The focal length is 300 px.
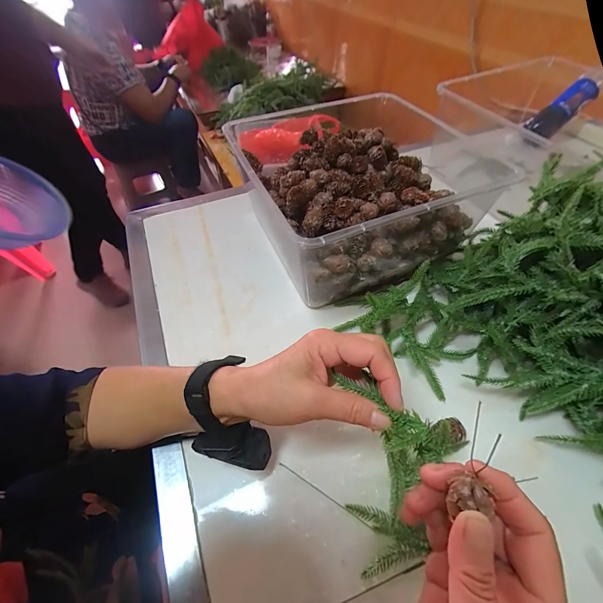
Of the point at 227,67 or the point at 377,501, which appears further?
the point at 227,67

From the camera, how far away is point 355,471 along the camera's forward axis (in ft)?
0.957

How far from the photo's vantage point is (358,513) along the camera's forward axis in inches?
10.58

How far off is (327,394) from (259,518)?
15.5 cm

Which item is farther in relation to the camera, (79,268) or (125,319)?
(125,319)

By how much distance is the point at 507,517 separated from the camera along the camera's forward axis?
6.37 inches

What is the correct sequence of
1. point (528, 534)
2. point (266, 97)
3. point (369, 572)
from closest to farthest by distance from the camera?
point (528, 534) → point (369, 572) → point (266, 97)

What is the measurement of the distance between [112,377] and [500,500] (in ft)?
1.060

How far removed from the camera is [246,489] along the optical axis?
0.287 m

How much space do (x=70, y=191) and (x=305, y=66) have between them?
119.3 cm

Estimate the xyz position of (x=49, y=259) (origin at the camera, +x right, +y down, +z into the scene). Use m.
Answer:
(-1.156, -0.193, 1.360)

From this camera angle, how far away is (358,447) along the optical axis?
0.303m

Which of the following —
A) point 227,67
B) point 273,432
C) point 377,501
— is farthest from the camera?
point 227,67

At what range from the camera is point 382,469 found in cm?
28.9

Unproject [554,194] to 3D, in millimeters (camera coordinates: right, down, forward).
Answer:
(273, -115, 312)

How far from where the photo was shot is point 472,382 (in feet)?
1.121

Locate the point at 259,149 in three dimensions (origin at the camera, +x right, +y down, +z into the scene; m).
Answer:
(-0.146, -0.532, 1.010)

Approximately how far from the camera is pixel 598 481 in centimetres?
28.3

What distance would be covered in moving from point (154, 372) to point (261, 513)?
164 mm

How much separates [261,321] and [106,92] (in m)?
1.315

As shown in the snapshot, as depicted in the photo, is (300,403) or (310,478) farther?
(310,478)

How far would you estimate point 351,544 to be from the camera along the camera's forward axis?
0.851 ft

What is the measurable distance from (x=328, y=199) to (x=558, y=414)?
1.181ft
